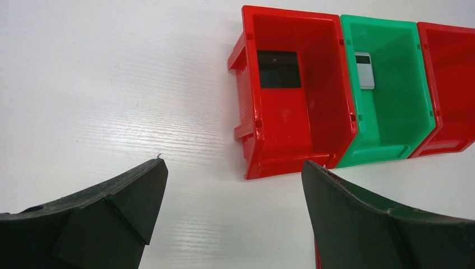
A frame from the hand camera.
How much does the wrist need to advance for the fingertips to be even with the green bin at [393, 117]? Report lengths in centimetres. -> 16.1 centimetres
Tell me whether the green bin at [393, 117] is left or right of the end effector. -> right
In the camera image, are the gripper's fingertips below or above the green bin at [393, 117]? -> below
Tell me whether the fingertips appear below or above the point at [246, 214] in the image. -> above
